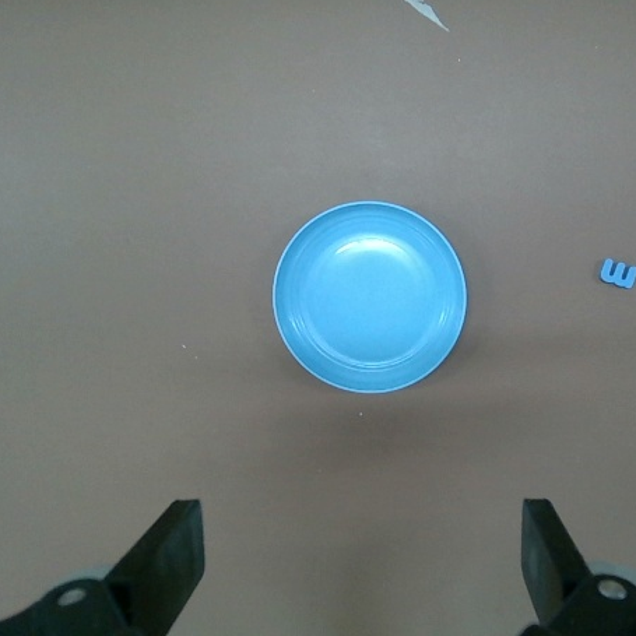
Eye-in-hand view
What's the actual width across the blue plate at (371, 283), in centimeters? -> roughly 19.8 cm
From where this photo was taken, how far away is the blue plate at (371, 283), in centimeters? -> Around 56.9 cm.
